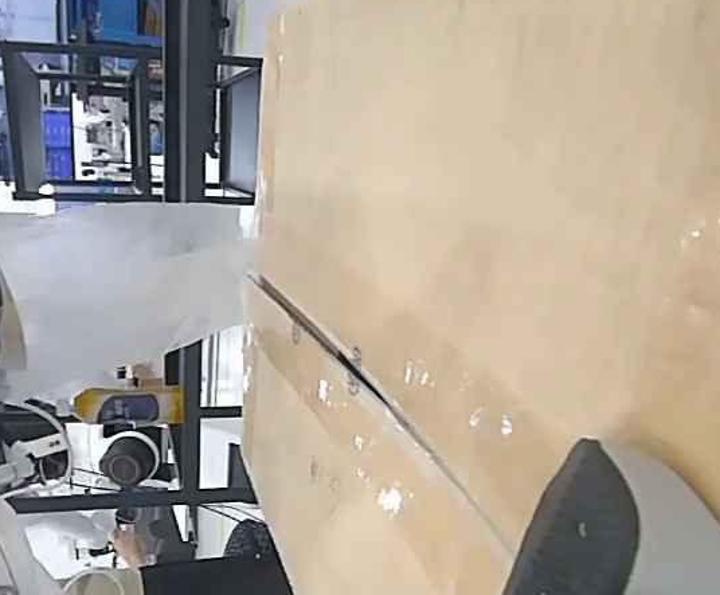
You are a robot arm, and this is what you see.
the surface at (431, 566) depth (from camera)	0.160m
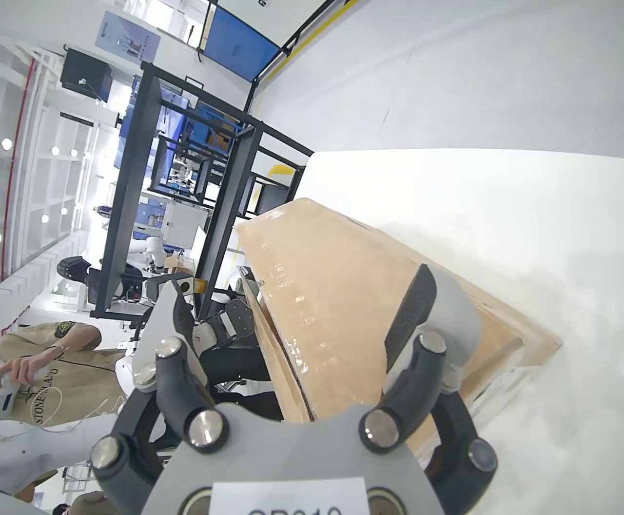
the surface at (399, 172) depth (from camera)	0.424m
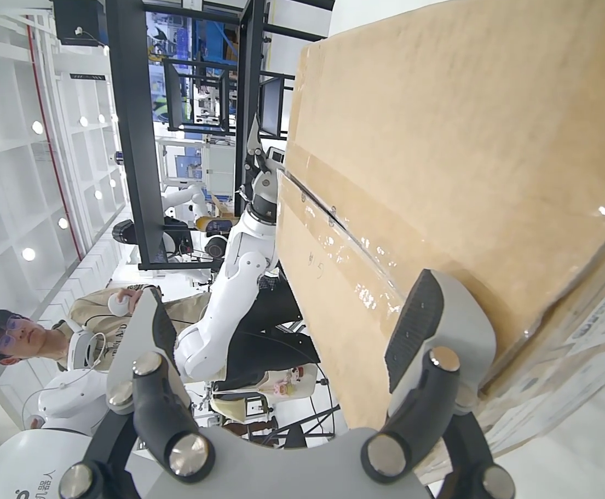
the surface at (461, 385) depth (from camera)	0.072m
